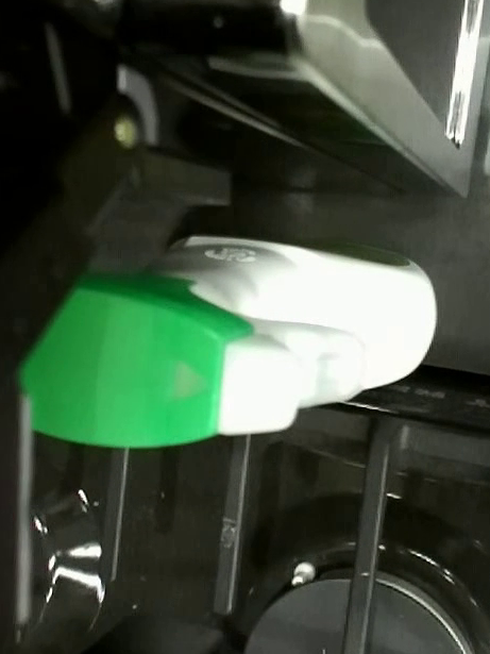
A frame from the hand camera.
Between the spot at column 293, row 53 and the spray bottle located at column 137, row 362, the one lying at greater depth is the spray bottle located at column 137, row 362.
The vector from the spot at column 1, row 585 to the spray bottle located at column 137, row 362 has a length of 68 millimetres.
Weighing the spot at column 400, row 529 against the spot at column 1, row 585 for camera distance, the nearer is the spot at column 1, row 585.
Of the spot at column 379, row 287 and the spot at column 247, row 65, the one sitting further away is the spot at column 379, row 287.
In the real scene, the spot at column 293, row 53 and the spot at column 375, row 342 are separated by 188 millimetres, point to point.
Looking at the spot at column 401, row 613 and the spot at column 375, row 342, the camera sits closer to the spot at column 375, row 342.
